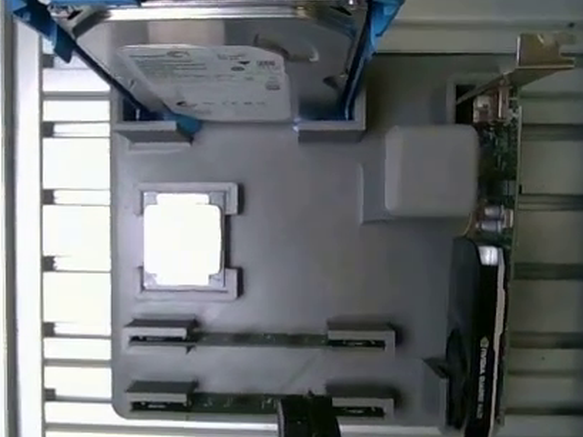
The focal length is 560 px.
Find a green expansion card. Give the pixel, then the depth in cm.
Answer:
(489,293), 24.1 cm

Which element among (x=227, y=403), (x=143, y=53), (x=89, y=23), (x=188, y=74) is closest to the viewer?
(x=89, y=23)

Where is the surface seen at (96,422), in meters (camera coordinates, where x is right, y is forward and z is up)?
(-0.117, 0.323, -0.122)

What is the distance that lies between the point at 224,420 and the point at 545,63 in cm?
24.1

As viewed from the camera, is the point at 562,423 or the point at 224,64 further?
the point at 562,423

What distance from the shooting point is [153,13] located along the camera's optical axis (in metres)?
0.172

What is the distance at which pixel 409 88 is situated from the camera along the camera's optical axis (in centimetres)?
31.5

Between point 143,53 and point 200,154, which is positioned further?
point 200,154

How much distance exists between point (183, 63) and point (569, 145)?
0.739ft

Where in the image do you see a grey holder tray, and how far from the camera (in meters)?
(280, 265), 0.313 meters

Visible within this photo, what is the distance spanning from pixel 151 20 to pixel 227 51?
0.034m

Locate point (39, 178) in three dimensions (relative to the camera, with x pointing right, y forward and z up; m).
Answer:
(-0.149, 0.326, 0.024)

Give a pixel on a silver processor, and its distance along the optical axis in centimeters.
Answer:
(184, 238), 30.1 centimeters

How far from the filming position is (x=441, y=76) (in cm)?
31.7

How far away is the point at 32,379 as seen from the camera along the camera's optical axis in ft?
1.061

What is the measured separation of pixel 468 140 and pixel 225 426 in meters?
0.226

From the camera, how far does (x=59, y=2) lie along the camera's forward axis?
16.3cm

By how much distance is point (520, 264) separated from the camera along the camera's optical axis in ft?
1.060

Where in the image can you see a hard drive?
(213, 66)

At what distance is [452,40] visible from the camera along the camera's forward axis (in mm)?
325

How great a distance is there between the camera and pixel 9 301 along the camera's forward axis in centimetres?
32.4
